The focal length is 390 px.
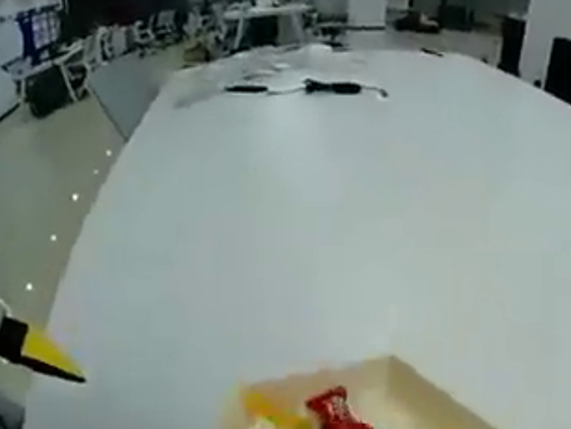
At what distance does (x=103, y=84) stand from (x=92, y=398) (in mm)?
788

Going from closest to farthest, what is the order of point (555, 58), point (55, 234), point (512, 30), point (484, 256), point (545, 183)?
point (484, 256)
point (545, 183)
point (555, 58)
point (55, 234)
point (512, 30)

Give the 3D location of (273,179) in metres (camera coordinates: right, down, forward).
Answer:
(-0.019, -0.051, 0.585)

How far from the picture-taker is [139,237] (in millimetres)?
497

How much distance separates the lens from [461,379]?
0.904ft

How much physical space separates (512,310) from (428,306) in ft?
0.283

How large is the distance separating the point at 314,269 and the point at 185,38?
619.0 centimetres

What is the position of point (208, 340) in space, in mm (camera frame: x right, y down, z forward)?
(-74, 111, 344)

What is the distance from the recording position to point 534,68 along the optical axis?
8.171 feet

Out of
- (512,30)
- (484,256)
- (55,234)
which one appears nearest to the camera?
(484,256)

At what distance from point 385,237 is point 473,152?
31.9 centimetres

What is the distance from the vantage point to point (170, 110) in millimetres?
965

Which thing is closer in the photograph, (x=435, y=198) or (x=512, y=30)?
(x=435, y=198)

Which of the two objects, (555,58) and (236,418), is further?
(555,58)

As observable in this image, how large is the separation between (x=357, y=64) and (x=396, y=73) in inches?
5.93

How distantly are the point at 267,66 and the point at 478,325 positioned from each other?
1.082 metres

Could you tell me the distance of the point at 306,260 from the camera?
42.4cm

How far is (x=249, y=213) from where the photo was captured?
51.4 cm

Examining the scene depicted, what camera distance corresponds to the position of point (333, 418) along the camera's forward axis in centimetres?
24.4

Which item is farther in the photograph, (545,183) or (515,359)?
(545,183)

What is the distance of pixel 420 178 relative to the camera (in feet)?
1.829

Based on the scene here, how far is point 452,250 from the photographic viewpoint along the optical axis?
412mm

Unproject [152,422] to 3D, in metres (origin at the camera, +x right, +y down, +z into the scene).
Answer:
(-0.118, 0.159, 0.277)
